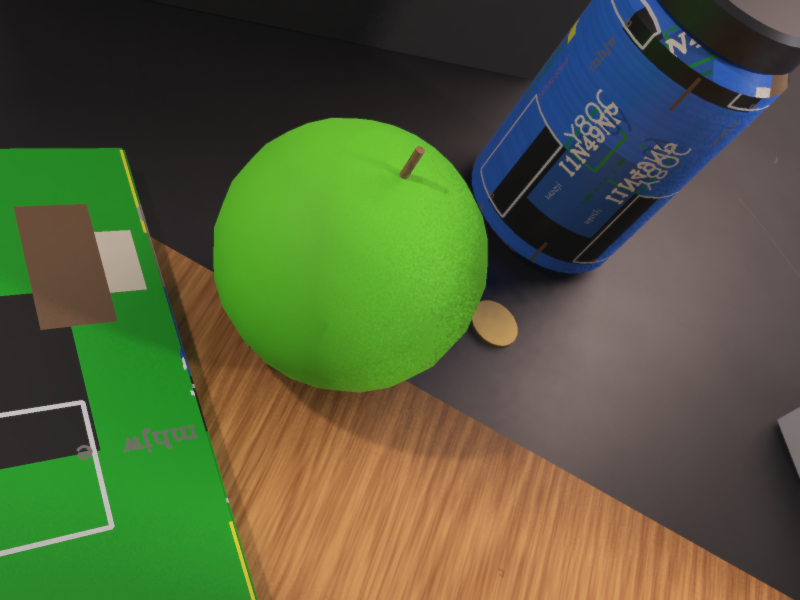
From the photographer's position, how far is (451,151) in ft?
1.157

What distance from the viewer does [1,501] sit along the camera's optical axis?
0.651 ft

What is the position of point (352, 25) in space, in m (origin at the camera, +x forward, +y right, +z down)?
(0.355, -0.020, -0.115)

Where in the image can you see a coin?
(494,324)

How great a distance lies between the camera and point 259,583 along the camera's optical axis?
0.223 metres

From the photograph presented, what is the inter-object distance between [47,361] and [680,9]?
20.3 centimetres

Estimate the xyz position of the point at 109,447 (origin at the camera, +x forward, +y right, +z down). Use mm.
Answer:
(216, -74, 37)

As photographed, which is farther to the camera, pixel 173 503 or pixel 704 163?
pixel 704 163

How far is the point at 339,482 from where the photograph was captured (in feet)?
0.815

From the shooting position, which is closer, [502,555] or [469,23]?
[502,555]

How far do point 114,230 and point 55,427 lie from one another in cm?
6.5

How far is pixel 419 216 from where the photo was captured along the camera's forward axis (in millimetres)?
217

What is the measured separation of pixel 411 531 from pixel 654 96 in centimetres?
15.2

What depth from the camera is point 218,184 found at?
0.954ft

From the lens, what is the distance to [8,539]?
0.639ft

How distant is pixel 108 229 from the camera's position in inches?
9.86

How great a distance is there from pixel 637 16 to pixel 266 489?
7.01 inches

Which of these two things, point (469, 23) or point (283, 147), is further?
point (469, 23)
